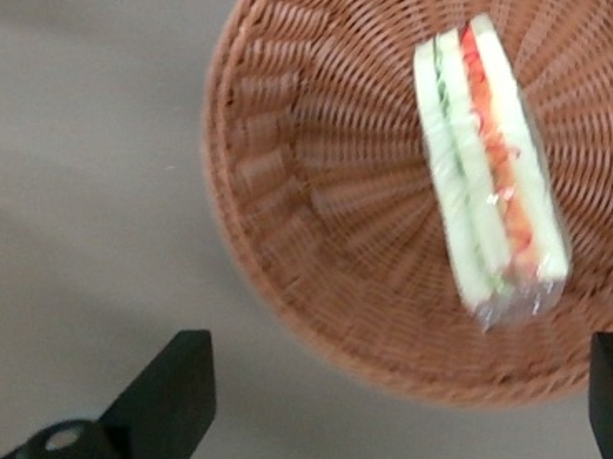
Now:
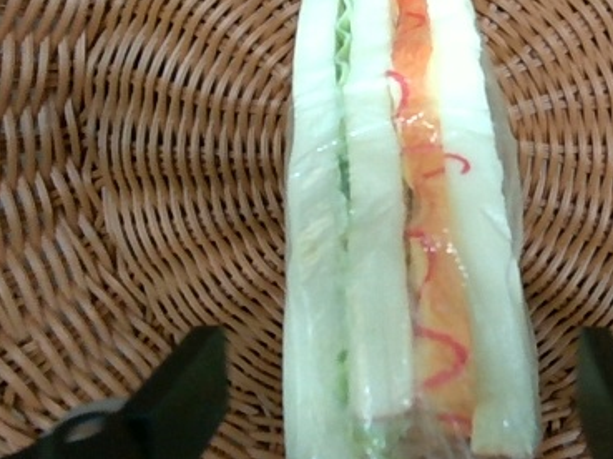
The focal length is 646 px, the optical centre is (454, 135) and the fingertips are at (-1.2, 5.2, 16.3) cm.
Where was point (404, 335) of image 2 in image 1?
[502, 236]
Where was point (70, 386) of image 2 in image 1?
[300, 267]
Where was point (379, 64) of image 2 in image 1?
[466, 105]
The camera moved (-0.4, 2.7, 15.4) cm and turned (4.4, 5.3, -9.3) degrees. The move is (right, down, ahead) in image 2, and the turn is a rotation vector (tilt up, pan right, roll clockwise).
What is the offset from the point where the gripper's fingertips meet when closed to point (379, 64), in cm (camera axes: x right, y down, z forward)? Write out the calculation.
Same point in image 1: (466, 105)
Lens distortion: small
Corrected for the turn = (466, 105) rotated by (-4.4, -5.3, 9.3) degrees = (407, 152)
Shift in y = 152 − 64 = 88 px
Pixels from centre = 152 − 135 = 17 px
Depth = (focal length × move down − pixels from centre × move ahead) ÷ shift = (646 × 2.7 − 17 × 15.4) ÷ 88 = (1744.2 − 261.8) ÷ 88 = 1482.4 ÷ 88 = 16.8 cm
Right of the camera = (x − centre x) × depth ÷ focal length = (379 − 454) × 16.8 ÷ 646 = -2.0 cm
Down from the camera = (y − centre y) × depth ÷ focal length = (64 − 135) × 16.8 ÷ 646 = -1.8 cm
Offset = (right, down, depth) − fingertips = (-2.0, -1.8, 16.8) − (-1.2, 5.2, 16.3) = (-0.8, -7.0, 0.5) cm
Between the fingers? no
